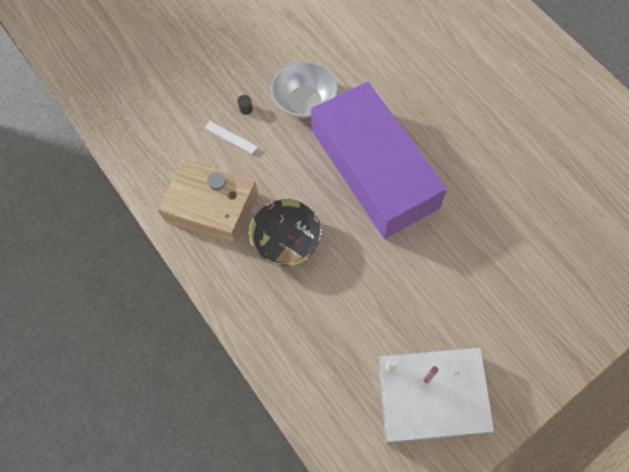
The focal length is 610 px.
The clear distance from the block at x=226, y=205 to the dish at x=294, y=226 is 1.8 centimetres.
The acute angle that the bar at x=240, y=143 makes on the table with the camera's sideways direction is 32 degrees.
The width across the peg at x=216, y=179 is 2.5 centimetres.
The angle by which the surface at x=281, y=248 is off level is 0 degrees.
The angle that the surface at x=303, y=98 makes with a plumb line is 90 degrees.
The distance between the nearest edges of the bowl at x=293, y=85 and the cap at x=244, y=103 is 3.3 centimetres.
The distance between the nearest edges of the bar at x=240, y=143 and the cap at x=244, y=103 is 4.0 centimetres.
